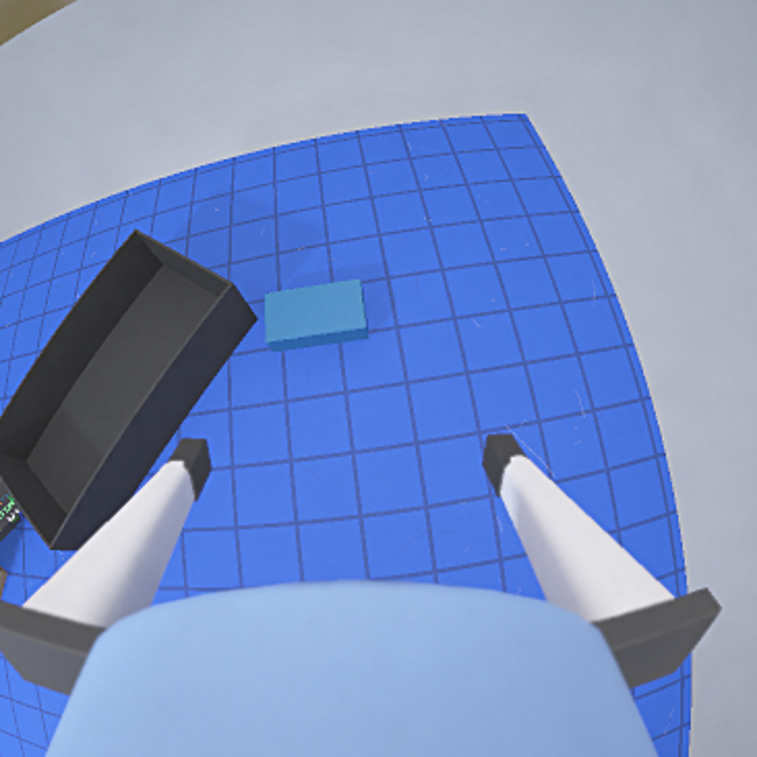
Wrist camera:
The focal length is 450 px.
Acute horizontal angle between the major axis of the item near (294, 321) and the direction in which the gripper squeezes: 4 deg
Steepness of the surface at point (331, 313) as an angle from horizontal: 0 deg
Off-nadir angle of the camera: 20 deg
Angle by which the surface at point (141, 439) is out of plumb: 0 deg
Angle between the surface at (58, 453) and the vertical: 90 deg
